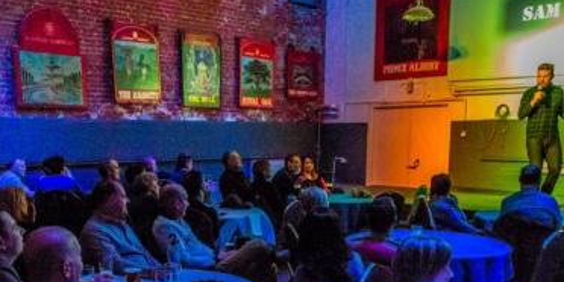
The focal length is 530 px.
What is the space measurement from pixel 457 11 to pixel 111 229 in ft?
30.7

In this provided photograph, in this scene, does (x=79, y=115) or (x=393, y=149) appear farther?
(x=393, y=149)

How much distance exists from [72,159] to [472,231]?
240 inches

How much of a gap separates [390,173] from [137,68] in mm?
5961

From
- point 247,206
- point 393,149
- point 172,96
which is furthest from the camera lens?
point 393,149

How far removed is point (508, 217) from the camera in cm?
422

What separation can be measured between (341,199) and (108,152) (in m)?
4.12

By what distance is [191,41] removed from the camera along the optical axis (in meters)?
9.77

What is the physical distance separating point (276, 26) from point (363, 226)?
20.7 ft

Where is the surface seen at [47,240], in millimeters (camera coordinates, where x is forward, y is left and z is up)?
(1827, 844, -357)

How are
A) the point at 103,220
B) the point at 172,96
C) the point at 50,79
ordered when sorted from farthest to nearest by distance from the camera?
the point at 172,96 → the point at 50,79 → the point at 103,220

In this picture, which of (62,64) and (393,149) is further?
(393,149)

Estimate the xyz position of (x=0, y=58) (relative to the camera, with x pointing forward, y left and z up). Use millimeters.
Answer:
(7328, 4044, 1193)

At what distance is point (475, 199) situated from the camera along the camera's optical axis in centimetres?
948

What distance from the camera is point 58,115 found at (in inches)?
316

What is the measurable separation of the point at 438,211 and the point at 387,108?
288 inches

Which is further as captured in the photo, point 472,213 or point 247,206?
point 472,213

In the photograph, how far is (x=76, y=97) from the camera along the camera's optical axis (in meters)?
8.17

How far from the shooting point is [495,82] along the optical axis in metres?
10.5

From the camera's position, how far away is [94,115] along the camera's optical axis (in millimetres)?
8470

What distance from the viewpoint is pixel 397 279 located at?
2.17m

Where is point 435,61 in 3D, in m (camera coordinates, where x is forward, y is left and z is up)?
(11.13, -3.09, 1.60)

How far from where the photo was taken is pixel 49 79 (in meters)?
7.85
